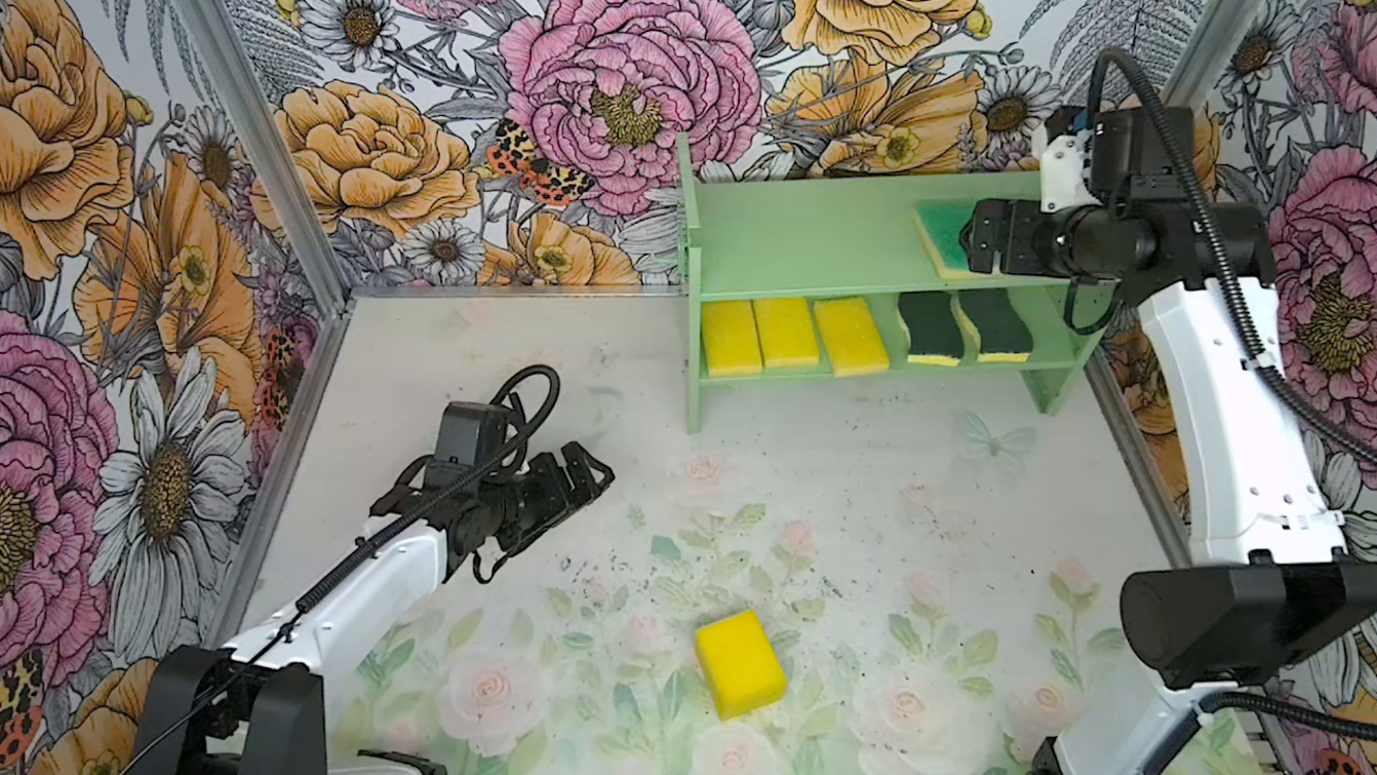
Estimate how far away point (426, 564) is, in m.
0.594
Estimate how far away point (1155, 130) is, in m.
0.500
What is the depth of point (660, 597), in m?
0.916
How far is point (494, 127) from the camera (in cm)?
106.3
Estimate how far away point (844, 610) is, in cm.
90.8
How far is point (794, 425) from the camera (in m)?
1.080
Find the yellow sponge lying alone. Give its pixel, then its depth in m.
(744, 672), 0.823 m
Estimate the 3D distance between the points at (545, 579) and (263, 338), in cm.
52.6
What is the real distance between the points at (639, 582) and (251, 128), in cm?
77.4
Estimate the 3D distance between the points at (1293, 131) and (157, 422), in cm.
128.7
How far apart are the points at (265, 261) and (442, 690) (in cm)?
63.9
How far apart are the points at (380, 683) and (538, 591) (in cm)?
19.2
